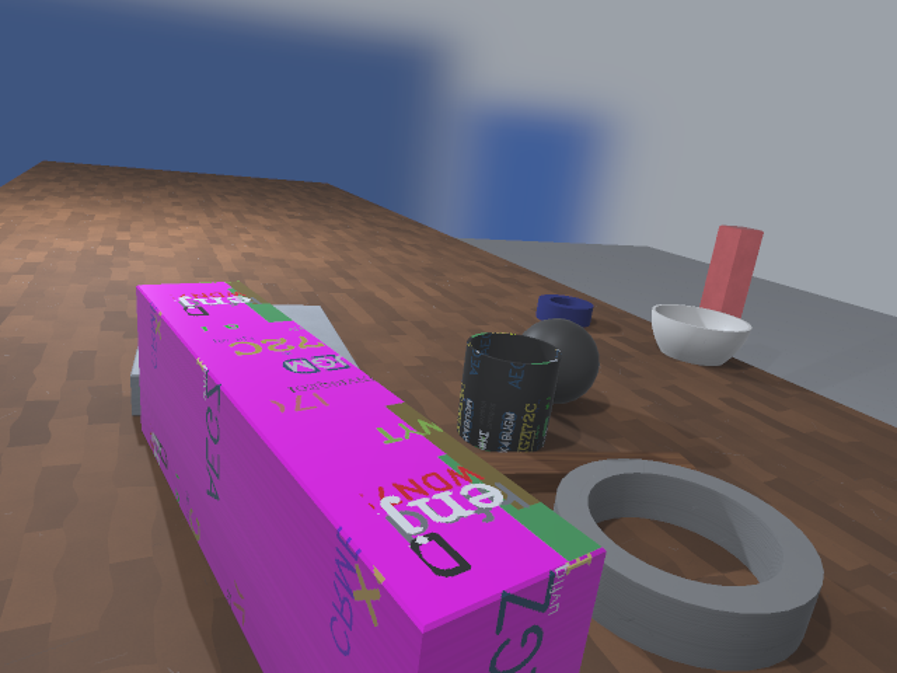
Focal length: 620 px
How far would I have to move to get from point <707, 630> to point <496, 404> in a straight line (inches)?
6.0 inches

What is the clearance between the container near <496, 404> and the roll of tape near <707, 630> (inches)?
2.0 inches

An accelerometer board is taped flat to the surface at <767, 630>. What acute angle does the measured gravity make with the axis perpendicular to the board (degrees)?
90 degrees

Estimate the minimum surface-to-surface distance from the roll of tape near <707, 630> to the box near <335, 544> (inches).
2.4 inches

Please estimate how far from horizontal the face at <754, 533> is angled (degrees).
90 degrees

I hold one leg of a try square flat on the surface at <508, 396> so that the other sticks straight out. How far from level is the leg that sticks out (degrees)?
0 degrees

